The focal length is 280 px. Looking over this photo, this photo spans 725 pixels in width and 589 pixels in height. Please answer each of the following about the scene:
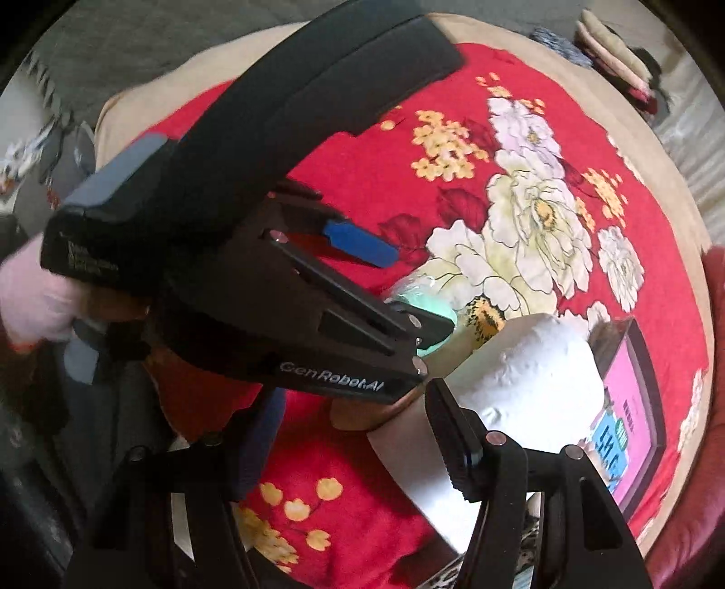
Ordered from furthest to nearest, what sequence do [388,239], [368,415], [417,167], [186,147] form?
[417,167]
[388,239]
[368,415]
[186,147]

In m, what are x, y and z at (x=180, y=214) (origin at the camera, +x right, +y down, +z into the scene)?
(-0.036, -0.019, 0.046)

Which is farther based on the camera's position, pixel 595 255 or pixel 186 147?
pixel 595 255

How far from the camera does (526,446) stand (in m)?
0.10

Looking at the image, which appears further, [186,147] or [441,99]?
[441,99]

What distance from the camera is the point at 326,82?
3.8 centimetres

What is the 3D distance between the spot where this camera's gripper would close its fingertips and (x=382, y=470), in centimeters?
7.5

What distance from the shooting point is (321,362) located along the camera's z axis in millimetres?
69

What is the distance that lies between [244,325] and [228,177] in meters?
0.03

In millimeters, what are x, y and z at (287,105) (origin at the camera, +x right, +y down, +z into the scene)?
(-13, -37, 39)

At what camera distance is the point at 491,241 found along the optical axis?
0.21m

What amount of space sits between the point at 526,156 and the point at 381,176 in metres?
0.20

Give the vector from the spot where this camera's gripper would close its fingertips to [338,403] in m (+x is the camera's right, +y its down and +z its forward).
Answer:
(-0.012, 0.018, 0.029)

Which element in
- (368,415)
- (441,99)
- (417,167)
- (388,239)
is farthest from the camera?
(441,99)

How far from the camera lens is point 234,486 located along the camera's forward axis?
0.187 ft

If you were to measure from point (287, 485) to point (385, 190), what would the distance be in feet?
0.74

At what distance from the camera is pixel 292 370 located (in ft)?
0.22

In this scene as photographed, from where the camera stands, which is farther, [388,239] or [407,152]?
[407,152]

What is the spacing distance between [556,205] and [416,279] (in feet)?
0.70

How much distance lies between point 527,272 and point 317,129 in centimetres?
22.3

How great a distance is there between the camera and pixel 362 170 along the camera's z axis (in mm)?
211

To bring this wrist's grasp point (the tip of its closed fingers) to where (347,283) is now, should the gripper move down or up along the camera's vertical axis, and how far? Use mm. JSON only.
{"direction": "up", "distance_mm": 46}

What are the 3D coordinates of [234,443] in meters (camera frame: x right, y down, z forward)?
(-0.037, 0.040, 0.071)

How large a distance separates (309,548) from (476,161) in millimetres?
360

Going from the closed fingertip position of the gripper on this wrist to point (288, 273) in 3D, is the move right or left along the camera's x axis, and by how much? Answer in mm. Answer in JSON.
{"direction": "left", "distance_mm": 21}

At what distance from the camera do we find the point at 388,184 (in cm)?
21.0

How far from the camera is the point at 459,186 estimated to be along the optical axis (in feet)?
0.73
